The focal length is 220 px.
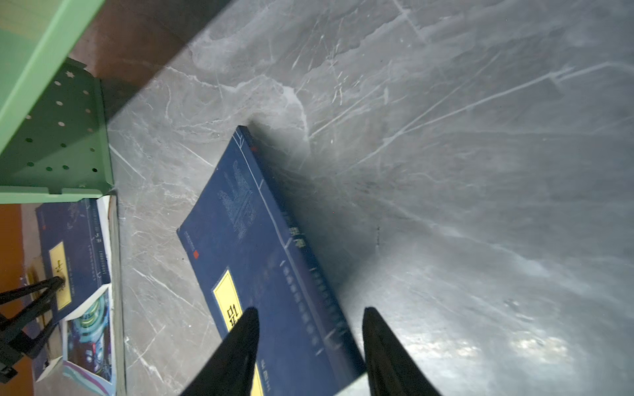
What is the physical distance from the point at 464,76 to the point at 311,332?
170 millimetres

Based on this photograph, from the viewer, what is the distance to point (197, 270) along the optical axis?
0.212 metres

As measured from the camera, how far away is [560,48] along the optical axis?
120mm

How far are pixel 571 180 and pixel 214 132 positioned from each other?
27.1 centimetres

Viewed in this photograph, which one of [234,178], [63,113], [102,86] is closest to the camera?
[234,178]

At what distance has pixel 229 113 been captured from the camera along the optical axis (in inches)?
8.92

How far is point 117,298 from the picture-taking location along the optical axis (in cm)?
30.4

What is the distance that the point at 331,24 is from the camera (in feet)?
0.590

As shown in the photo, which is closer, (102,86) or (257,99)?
(257,99)

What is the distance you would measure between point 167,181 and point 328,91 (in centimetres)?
21.6

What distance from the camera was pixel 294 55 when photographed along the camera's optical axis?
0.639 ft

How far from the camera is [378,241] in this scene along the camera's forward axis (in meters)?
0.159

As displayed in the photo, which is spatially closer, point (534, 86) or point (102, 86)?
point (534, 86)

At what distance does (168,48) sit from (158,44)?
0.079 ft

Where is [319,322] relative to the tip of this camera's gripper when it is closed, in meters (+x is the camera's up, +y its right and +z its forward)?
(-0.015, 0.006, 0.025)

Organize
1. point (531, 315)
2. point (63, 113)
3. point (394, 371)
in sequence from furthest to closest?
point (63, 113), point (531, 315), point (394, 371)

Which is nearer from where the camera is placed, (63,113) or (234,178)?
(234,178)

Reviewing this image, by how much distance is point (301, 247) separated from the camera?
0.136 m

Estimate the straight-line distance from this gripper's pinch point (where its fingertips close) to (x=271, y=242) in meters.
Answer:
0.063

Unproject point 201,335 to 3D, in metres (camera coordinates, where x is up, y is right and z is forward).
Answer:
(-0.143, -0.114, 0.237)

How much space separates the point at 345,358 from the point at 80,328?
473 millimetres

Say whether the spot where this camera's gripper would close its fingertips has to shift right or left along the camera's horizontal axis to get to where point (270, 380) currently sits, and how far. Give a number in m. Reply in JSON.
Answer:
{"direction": "left", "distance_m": 0.023}

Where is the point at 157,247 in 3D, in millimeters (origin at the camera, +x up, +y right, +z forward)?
(-64, -189, 276)

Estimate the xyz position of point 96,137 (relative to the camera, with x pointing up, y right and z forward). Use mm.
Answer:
(77, -319, 333)

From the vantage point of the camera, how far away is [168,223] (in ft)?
0.873

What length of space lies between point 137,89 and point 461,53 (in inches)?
14.74

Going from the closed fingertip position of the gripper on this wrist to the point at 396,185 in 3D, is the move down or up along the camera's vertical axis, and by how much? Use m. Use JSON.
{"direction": "up", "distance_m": 0.055}
